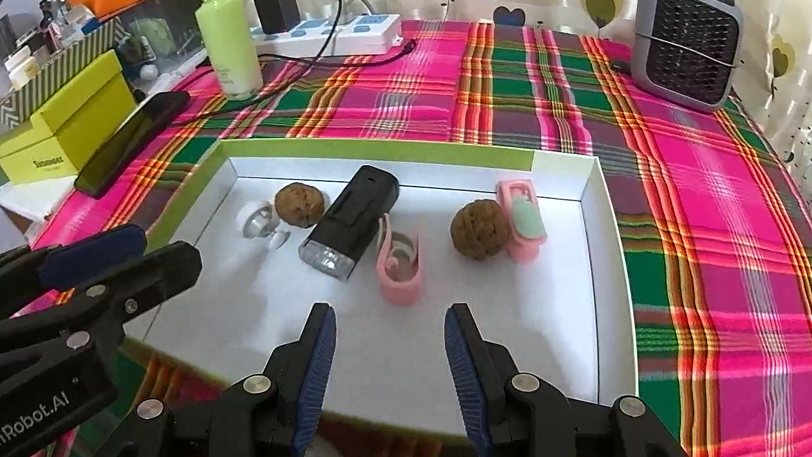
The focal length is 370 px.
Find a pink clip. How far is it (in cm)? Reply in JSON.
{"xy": [397, 262], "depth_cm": 17.3}
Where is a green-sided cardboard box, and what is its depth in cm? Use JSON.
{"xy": [97, 112], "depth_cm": 34.0}
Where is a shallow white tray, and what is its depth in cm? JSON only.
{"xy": [562, 312], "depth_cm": 15.9}
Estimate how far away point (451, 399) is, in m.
0.142
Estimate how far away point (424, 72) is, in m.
0.333
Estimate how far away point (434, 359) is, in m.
0.155
